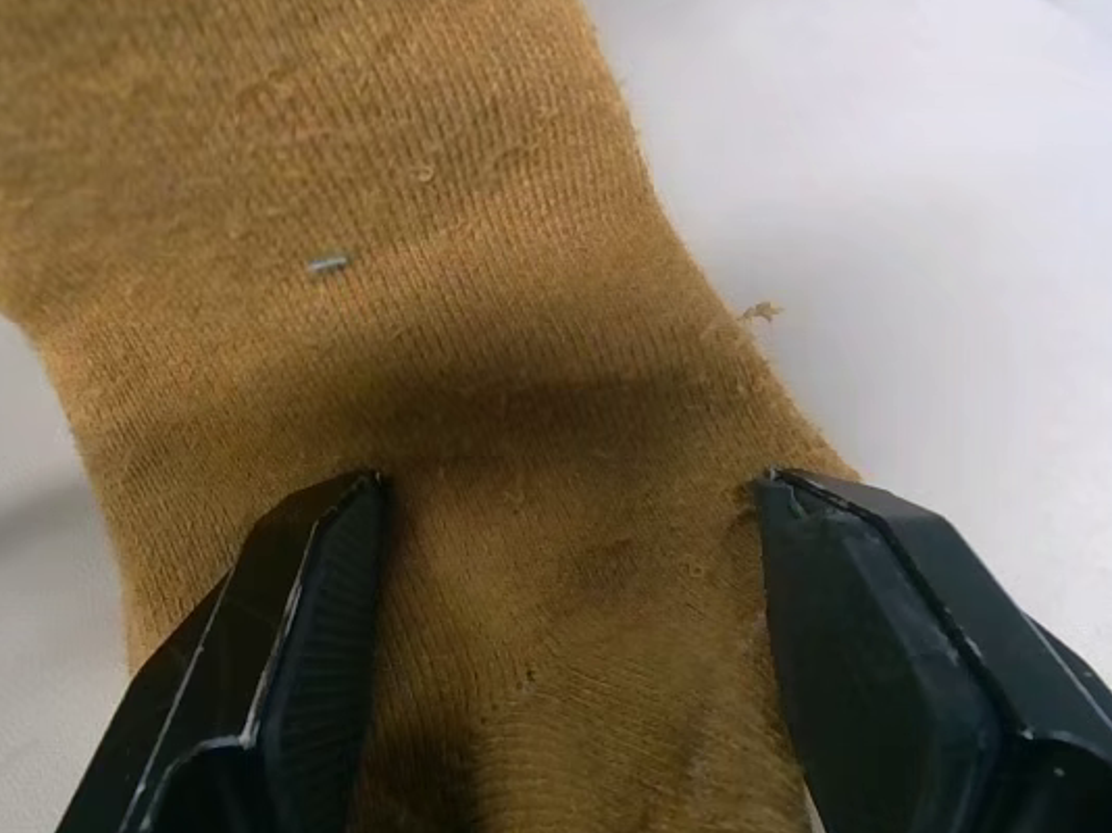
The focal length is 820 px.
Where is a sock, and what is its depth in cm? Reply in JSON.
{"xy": [298, 188], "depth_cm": 8.8}
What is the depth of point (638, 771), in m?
0.086
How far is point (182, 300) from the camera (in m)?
0.091
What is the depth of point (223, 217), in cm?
8.8
